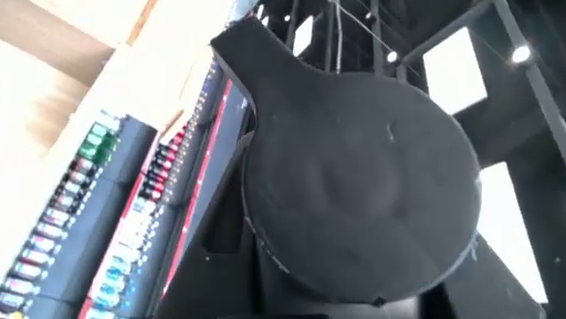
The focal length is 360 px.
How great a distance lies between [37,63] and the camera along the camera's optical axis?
781 mm

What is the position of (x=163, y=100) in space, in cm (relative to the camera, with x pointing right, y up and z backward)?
(-30.2, 14.9, -89.9)

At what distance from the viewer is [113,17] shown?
0.709 metres

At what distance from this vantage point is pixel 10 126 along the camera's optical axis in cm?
69.5

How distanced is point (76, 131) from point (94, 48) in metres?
0.212

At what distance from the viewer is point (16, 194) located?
2.124ft

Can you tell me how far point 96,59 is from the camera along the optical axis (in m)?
0.778

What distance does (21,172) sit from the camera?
0.670 metres

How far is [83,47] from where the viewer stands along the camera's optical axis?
755 millimetres

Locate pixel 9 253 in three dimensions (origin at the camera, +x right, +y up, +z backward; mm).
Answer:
(-393, -134, -511)

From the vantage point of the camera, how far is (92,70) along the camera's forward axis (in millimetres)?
800

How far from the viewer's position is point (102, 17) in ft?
2.334

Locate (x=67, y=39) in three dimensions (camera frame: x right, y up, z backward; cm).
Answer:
(-44.7, 24.9, -74.0)
